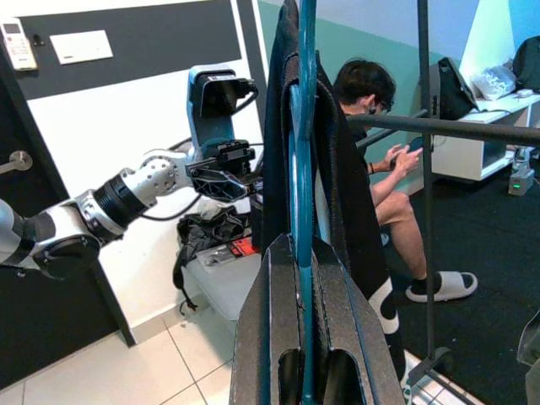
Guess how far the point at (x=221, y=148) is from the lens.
Maybe 13.6in.
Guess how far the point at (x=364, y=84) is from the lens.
Maybe 42.8in.
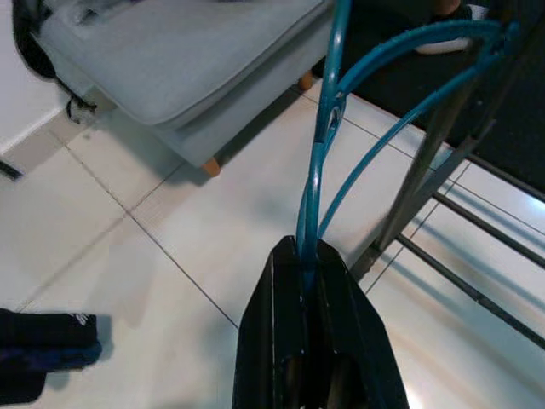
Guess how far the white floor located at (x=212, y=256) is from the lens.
Maybe 31.7in.
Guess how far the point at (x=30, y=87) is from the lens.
Maybe 35.4in.
